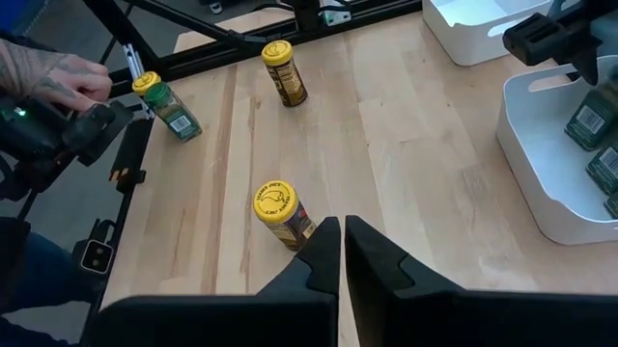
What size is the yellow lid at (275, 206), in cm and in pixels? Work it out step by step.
True span ≈ 4.9 cm
Opposite edges: (275, 180), (275, 223)
Span in the image = 223 - 180 = 43 px
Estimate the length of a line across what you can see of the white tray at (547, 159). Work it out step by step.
True span ≈ 20.1 cm
Opposite edges: (536, 72), (570, 244)
Span in the image = √((570 - 536)² + (244 - 72)²) = 175 px
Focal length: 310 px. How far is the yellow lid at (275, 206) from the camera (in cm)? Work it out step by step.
Distance from the camera = focal length · true span / span in the image = 310 · 4.9 / 43 = 35.3 cm
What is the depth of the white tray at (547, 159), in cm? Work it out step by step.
Distance from the camera = focal length · true span / span in the image = 310 · 20.1 / 175 = 35.6 cm
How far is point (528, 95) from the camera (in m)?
0.388
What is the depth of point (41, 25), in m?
3.158
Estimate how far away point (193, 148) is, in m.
0.574
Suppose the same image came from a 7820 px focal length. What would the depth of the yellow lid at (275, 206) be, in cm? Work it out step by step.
Distance from the camera = focal length · true span / span in the image = 7820 · 4.9 / 43 = 891.1 cm
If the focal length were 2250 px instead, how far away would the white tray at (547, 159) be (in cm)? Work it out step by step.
Distance from the camera = focal length · true span / span in the image = 2250 · 20.1 / 175 = 258.4 cm
